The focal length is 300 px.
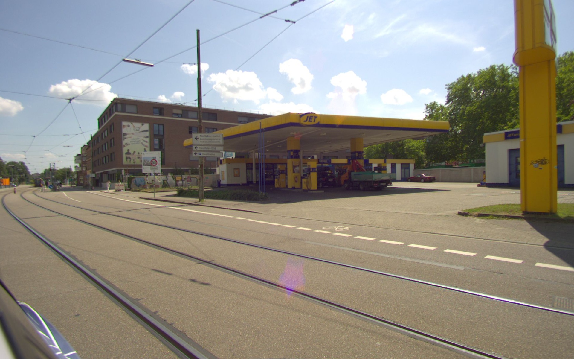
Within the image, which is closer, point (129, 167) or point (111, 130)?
point (129, 167)

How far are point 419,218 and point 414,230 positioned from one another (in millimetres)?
2246

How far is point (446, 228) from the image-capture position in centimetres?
833

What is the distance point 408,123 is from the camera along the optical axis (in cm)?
2337

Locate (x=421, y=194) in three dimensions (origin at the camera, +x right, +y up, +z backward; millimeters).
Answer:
(8919, -1030, -19129)

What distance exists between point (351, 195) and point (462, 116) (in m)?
37.8

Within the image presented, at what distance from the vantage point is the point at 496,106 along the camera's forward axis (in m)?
43.6

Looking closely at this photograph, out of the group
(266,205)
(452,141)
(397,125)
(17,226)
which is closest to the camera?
(17,226)

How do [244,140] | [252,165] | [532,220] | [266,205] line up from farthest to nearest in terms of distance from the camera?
[252,165], [244,140], [266,205], [532,220]

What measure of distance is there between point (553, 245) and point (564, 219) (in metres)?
3.06

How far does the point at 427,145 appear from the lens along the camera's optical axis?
53.7m

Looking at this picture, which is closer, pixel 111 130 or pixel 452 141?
pixel 452 141

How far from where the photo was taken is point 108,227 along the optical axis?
9.98 meters

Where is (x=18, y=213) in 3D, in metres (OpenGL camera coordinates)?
(-13.71, -1.77, -15.48)

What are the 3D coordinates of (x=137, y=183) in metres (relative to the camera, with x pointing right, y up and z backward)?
(-21.71, -0.72, -44.76)

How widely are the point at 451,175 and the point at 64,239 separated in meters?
46.3

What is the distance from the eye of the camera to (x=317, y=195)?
2124 cm

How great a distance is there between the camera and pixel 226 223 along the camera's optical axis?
10.4 meters

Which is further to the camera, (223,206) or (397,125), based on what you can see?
(397,125)

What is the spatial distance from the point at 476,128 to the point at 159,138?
5999 centimetres

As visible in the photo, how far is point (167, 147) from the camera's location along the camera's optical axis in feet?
210

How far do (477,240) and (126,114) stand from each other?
214 ft

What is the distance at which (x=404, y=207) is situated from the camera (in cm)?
1362
